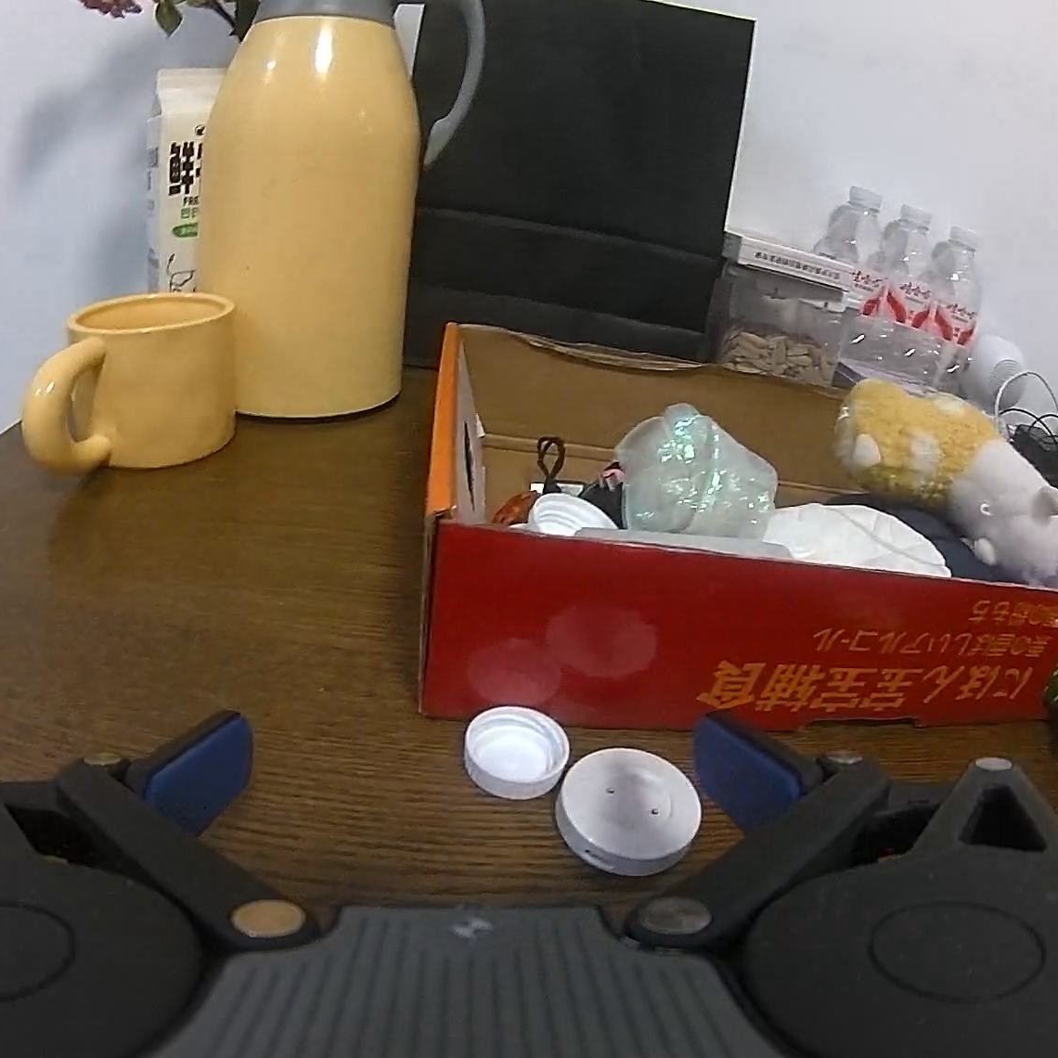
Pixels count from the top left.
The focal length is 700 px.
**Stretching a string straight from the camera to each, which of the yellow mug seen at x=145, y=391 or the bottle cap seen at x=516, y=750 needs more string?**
The yellow mug

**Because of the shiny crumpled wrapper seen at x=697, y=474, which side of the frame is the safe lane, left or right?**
Left

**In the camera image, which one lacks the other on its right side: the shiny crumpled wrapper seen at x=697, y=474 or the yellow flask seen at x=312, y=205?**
The shiny crumpled wrapper

